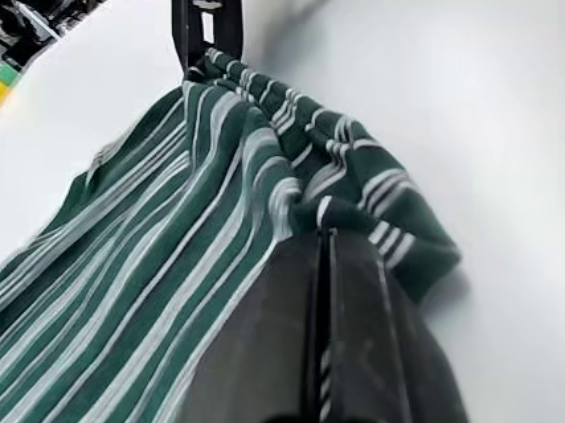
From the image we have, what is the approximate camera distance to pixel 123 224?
237 millimetres

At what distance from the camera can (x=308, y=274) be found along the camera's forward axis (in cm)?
7.2

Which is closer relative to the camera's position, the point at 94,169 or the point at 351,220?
the point at 351,220

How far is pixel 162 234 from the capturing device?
0.200m

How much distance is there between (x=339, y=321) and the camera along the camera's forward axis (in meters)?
0.062

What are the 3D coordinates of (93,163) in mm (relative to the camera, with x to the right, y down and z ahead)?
(-120, -31, 266)

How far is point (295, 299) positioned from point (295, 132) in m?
0.104

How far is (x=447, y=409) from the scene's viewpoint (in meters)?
0.055

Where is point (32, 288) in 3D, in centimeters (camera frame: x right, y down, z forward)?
(-13.5, 4.2, 22.9)

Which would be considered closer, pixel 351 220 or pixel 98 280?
pixel 351 220

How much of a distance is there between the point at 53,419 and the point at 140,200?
0.122 m

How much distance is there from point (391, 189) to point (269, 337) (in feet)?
0.183

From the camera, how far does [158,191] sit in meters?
0.240

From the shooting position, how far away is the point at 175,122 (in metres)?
0.246

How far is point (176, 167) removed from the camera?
24.4 cm

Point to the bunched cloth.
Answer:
(265, 187)

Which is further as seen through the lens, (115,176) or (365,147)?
(115,176)
